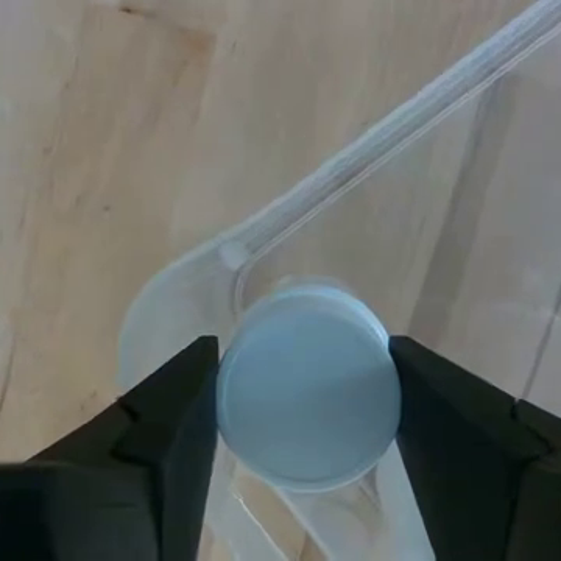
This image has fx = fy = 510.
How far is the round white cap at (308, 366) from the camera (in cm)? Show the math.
True size: about 3.9 cm
Edge pixels: (308, 285), (308, 490)
Size in the image = 490 - 285 = 205 px
Distance from the camera = focal length * true size / size in the image = 510 * 3.9 / 205 = 9.7 cm
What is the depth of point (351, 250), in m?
0.170
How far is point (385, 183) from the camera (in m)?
0.166
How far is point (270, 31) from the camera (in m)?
0.162
